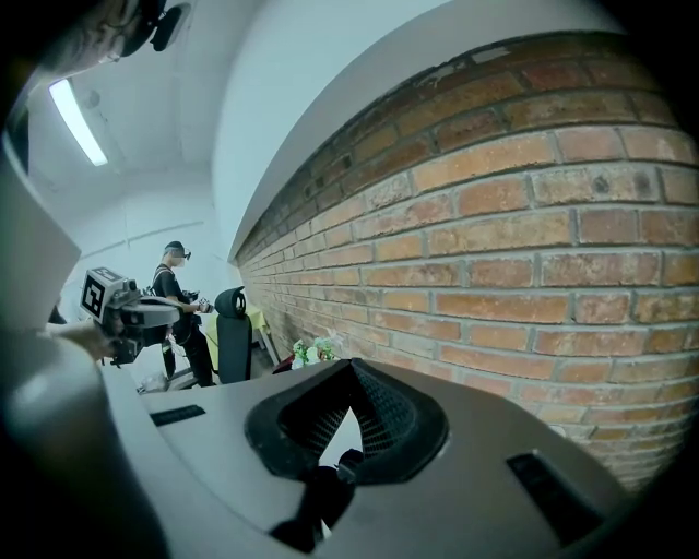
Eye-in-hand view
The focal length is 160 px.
Checking: how far is point column 364, row 153 from my camera right now? No need to be exact.
Answer:
321 millimetres
Give me the range from the camera to point column 406, row 321. No need to be exact.
Answer:
371 millimetres
What depth does the camera see point column 312, row 290 at? No need to be exact.
Answer:
652 millimetres
Could you tell me how far apart point column 494, row 333 and point column 485, row 310 really are? No need to be exact.
Answer:
48 millimetres
I want to know how far point column 485, row 310 is from the camera. No need to be exact.
Answer:
241 millimetres
I want to know how far point column 293, row 239 is from the camera. No need to be exact.
Answer:
664 millimetres
What's the z-distance of point column 452, row 297 from the camera? No need to be exact.
Answer:
281 millimetres
